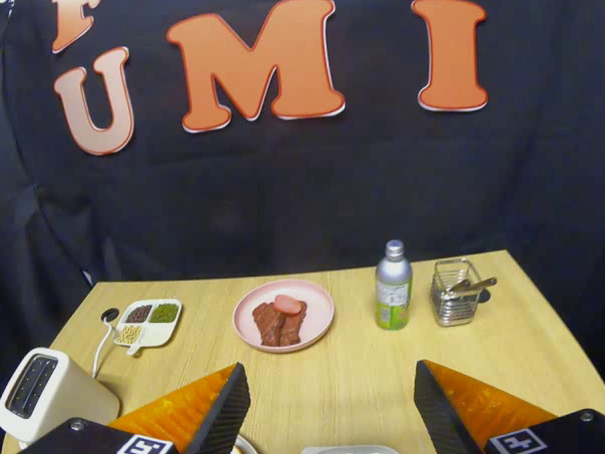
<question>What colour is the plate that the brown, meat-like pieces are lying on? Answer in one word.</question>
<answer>Pink</answer>
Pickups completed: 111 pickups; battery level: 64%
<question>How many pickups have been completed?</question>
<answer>111 pickups have been completed.</answer>
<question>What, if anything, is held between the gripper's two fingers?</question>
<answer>The gripper is not holding anything.</answer>
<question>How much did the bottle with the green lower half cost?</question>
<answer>I can't tell from the photo what the bottle cost.</answer>
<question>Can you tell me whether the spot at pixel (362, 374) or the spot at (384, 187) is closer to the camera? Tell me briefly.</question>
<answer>The spot at pixel (362, 374).</answer>
